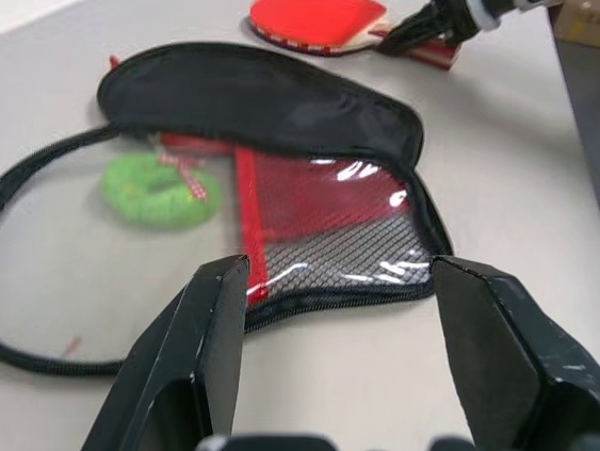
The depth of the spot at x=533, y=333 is 65 mm.
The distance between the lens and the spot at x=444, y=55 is 423 mm.
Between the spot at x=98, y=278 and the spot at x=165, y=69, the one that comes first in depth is the spot at x=98, y=278.
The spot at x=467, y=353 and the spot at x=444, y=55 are 410 mm apart.
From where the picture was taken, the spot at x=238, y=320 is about 87 mm away.
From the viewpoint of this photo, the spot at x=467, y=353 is 83 mm away.
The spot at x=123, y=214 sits 253 mm from the camera.
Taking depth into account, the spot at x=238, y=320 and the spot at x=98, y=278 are 168 mm apart.
